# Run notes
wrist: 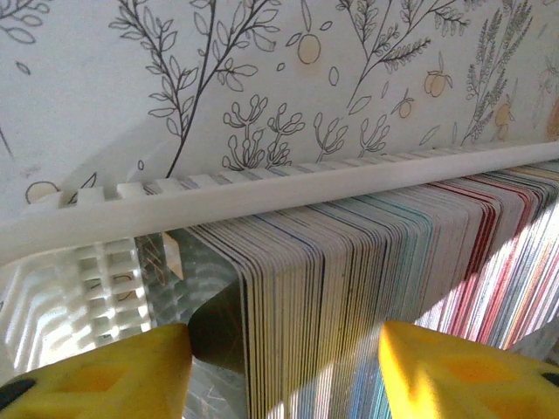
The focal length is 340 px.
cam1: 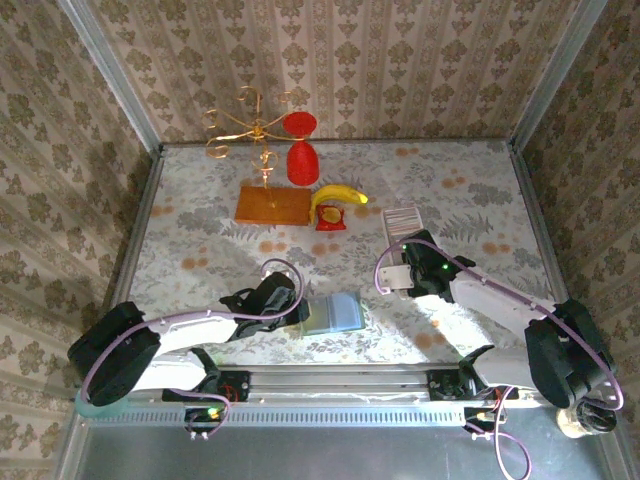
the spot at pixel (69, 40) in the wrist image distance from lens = 80 mm.
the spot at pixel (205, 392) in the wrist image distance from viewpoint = 94 mm.
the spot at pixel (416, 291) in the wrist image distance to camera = 92 mm.
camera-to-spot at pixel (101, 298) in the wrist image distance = 106 mm.
